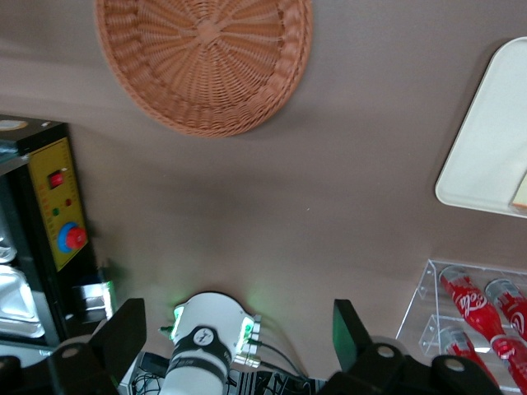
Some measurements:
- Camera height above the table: 53 centimetres.
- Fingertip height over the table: 41 centimetres.
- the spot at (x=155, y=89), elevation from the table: 3 centimetres.
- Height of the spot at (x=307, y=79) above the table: 0 centimetres.
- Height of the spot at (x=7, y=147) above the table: 12 centimetres.
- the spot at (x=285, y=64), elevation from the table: 3 centimetres.
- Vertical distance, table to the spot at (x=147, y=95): 4 centimetres.
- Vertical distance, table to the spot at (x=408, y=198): 0 centimetres.
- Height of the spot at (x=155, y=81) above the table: 2 centimetres.
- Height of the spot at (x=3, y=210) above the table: 12 centimetres.
